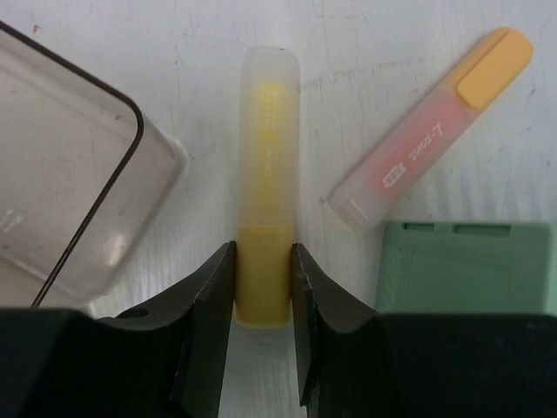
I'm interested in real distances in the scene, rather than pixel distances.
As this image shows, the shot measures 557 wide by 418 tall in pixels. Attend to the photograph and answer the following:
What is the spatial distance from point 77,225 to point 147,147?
1.77 inches

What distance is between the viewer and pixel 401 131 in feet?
0.510

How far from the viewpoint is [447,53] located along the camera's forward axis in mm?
164

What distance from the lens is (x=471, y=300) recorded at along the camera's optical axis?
96mm

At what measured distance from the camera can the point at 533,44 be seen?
16.8 cm

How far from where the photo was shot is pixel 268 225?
13.8cm

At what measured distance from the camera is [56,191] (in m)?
0.145

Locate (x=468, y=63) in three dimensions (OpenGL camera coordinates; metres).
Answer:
(0.087, 0.069, -0.154)

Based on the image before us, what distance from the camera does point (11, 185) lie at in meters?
0.143

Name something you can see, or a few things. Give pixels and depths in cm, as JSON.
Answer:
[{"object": "translucent yellow highlighter", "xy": [269, 148], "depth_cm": 14.1}, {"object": "orange cap", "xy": [496, 68], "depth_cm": 15.0}]

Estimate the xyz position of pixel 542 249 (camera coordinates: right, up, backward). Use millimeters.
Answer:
(59, -8, -76)

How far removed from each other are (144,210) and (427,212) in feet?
0.429

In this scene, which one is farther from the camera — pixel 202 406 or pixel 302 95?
pixel 302 95

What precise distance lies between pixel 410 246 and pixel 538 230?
58 mm

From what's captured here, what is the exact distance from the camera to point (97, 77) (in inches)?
5.76

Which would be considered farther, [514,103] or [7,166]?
[514,103]

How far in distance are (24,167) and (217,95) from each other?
0.088 m

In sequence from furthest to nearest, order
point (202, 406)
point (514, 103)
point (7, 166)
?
point (514, 103) > point (7, 166) > point (202, 406)
